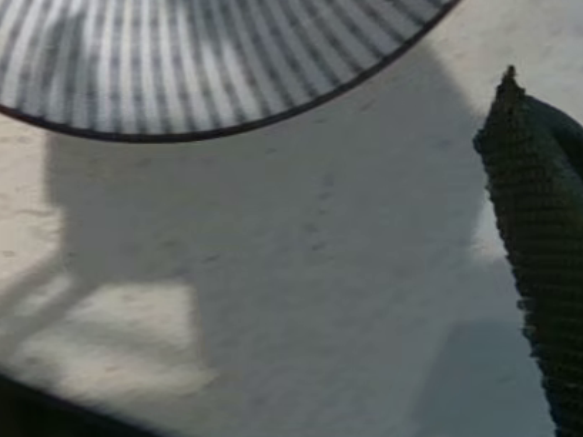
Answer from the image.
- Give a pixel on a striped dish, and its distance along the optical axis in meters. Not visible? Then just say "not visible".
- (163,20), 0.23 m
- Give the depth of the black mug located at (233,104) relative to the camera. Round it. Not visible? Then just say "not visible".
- not visible
